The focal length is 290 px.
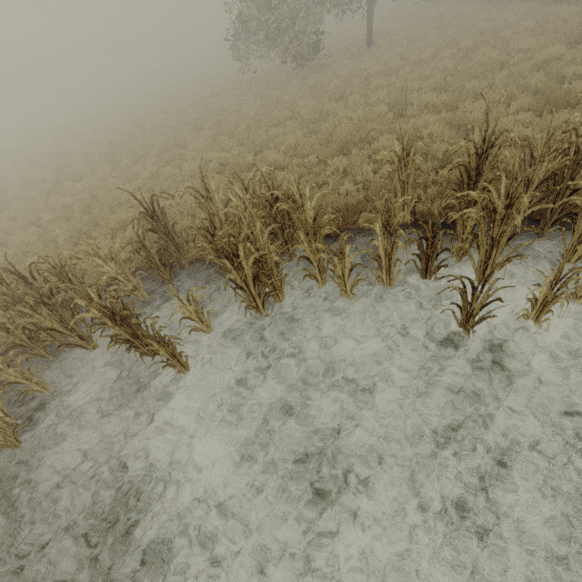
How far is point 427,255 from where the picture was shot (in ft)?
14.3

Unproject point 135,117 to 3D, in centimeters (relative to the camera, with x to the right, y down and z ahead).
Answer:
(-1211, -1345, 2259)

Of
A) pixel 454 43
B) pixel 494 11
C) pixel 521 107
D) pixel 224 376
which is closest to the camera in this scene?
pixel 224 376

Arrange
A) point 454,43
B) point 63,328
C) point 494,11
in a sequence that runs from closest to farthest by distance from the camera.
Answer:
1. point 63,328
2. point 454,43
3. point 494,11

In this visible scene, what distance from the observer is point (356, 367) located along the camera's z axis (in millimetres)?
4176

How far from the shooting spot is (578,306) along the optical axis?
12.8 feet

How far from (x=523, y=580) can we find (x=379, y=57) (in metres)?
20.1

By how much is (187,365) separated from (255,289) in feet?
5.25

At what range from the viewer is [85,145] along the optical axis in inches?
728

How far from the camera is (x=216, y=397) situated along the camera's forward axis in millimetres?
4387

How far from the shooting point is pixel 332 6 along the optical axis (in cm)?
1711

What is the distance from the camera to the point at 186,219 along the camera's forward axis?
7805 mm

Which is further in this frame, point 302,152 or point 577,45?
point 577,45

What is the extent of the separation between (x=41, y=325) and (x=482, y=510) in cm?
733

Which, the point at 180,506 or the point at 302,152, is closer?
the point at 180,506

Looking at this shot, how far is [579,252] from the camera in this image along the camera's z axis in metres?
4.08

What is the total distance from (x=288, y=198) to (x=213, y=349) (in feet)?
9.97

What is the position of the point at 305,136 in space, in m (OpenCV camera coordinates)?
(0.48, -5.27, 9.95)

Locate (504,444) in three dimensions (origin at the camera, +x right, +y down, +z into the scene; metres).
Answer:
(2.33, 1.67, 3.18)

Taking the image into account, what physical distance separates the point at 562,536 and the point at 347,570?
1.97 meters

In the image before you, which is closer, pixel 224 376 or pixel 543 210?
pixel 224 376

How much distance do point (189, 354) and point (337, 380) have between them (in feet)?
8.63
